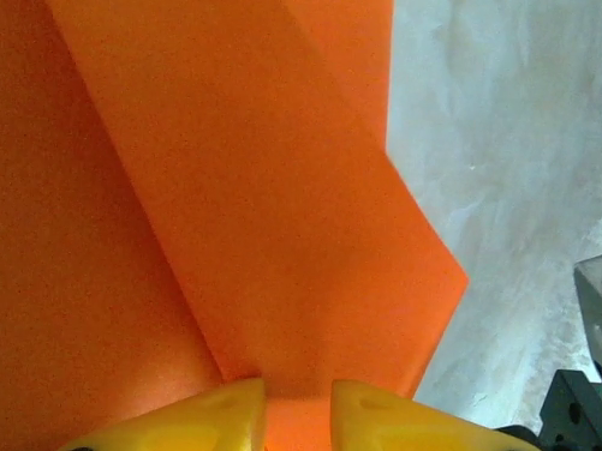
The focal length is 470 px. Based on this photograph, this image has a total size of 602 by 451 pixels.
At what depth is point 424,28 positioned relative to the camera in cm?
11.3

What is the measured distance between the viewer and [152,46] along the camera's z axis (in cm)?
6.6

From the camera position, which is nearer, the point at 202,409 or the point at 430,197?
the point at 202,409

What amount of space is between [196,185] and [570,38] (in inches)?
7.00

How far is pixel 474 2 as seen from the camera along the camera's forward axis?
0.416ft

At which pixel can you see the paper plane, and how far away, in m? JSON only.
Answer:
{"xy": [219, 178], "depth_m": 0.078}

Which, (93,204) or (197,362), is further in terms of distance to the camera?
(197,362)

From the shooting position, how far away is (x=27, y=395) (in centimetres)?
6.5

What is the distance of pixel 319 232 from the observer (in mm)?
92

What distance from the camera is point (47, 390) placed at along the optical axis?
67mm

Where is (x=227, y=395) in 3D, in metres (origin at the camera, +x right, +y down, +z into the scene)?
(-0.013, 0.029, 0.081)

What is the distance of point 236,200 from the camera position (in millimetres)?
81

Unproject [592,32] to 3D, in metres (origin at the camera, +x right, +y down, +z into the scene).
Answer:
(0.126, -0.083, 0.204)

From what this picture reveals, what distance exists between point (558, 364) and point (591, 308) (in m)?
0.237

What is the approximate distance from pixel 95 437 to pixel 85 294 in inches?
0.80

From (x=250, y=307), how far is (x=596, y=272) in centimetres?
8.4

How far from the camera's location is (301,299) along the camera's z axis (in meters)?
0.094

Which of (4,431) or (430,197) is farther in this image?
(430,197)
